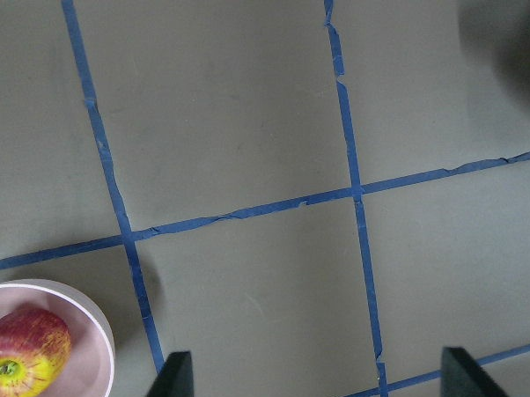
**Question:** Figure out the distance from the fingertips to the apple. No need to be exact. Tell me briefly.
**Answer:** Distance from the fingertips to the apple: 29 cm.

